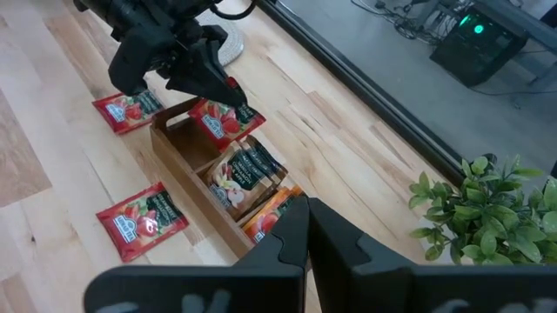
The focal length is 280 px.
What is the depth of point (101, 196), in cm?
32.0
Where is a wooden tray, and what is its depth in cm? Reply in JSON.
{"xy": [186, 165], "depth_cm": 32.1}
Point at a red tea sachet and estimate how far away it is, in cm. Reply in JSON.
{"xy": [144, 220], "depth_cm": 31.4}
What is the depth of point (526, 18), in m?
1.997
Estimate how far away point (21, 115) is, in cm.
34.9
